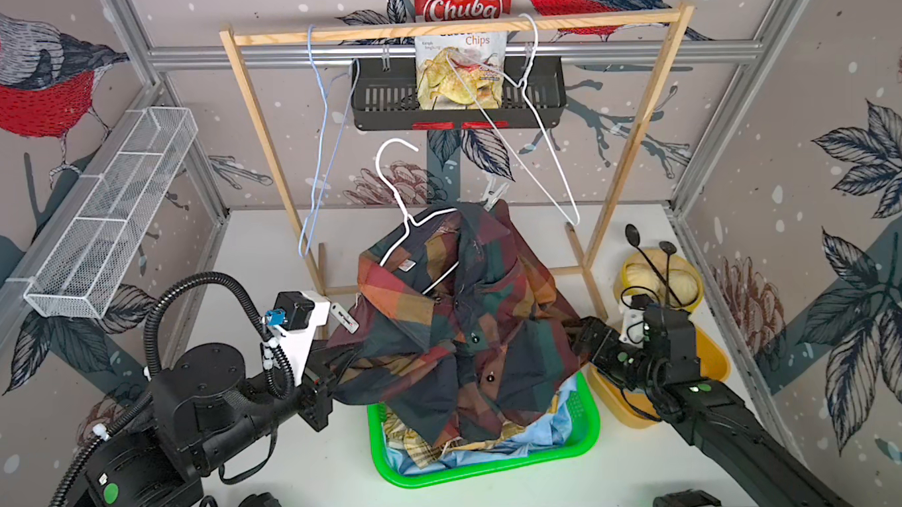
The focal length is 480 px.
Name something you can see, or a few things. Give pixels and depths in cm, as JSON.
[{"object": "wooden clothes rack", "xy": [310, 258], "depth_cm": 96.3}, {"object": "white wire mesh basket", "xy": [95, 234], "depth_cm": 76.4}]
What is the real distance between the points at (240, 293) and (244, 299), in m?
0.010
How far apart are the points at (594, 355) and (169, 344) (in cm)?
87.2
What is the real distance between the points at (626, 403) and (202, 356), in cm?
60.2
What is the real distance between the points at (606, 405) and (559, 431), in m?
0.124
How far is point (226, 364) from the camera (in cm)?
41.7
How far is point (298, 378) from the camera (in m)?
0.495
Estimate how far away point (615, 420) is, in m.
0.880
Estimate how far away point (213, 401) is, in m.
0.396
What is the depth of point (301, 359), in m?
0.491
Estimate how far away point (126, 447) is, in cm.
41.6
